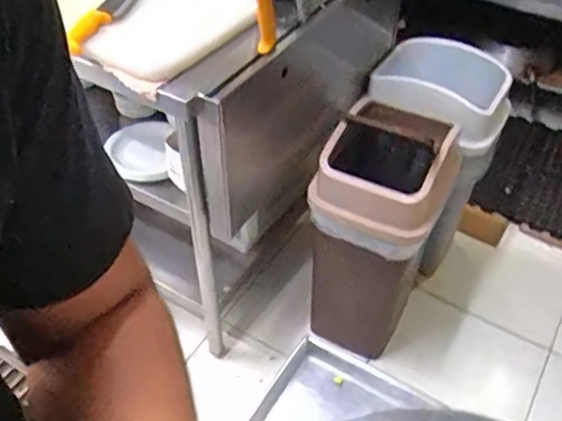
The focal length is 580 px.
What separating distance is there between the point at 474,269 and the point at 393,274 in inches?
20.56

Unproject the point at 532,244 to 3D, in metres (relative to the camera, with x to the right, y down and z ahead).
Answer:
(0.789, 0.108, 1.827)

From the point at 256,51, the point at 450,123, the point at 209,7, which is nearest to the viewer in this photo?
the point at 256,51

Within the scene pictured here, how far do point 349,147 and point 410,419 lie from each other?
816 millimetres

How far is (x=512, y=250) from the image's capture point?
181.5 centimetres

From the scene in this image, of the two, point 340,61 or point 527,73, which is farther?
point 527,73

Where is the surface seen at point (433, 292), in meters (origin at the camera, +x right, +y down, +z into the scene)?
(0.439, 0.237, 1.674)

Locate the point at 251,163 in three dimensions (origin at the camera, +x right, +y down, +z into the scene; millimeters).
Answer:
(-74, -119, 1463)

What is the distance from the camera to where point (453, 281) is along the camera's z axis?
66.42 inches

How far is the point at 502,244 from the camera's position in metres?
1.845

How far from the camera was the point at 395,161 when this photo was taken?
3.775ft

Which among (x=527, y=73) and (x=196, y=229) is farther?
(x=527, y=73)

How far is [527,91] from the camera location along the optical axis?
7.432 ft

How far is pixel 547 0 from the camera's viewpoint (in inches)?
78.53

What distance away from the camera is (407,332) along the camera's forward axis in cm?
181.9

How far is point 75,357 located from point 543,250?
1750mm

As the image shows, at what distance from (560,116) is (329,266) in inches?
54.13

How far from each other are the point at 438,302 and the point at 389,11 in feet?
2.698

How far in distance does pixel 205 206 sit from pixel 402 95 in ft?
1.773

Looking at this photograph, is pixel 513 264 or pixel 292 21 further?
pixel 513 264

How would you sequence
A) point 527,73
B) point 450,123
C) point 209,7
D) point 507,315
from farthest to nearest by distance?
1. point 527,73
2. point 507,315
3. point 450,123
4. point 209,7

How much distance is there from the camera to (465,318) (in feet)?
5.435

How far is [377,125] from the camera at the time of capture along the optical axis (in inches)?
43.92
